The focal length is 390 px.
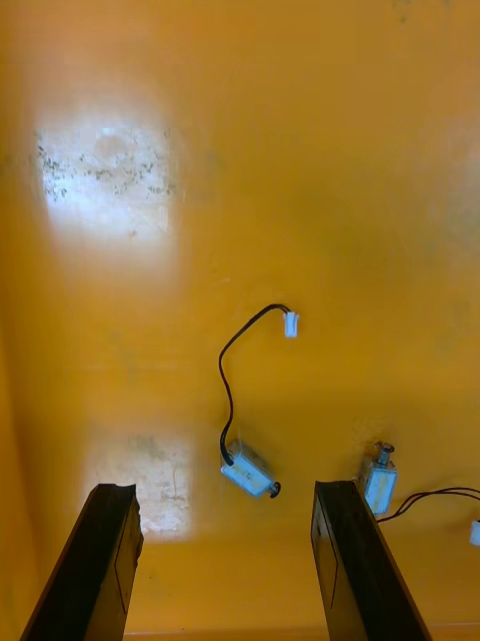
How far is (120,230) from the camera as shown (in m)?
0.14

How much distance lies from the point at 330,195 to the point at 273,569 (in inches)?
6.39

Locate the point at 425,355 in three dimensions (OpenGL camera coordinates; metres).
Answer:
(0.077, -0.017, -0.155)

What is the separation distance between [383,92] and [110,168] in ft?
0.32

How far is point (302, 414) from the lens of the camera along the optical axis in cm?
15.9

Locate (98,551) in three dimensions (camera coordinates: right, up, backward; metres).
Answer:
(-0.027, -0.049, -0.080)

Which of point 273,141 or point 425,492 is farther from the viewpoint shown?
point 425,492

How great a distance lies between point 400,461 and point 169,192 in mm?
143

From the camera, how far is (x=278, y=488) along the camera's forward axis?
0.535 feet

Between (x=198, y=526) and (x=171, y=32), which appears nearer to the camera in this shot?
(x=171, y=32)

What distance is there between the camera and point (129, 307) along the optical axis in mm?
147

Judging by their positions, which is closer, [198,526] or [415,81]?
[415,81]

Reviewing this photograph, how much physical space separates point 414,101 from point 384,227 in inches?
1.71

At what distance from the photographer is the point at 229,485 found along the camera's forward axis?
16.5cm

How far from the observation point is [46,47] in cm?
12.7

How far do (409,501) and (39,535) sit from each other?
0.16 metres

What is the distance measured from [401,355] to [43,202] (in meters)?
0.15

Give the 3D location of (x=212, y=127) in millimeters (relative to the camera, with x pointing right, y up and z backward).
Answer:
(-6, 63, -134)

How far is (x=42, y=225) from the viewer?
140 millimetres

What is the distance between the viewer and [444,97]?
0.440 ft

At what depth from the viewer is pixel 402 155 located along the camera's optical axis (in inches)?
5.43
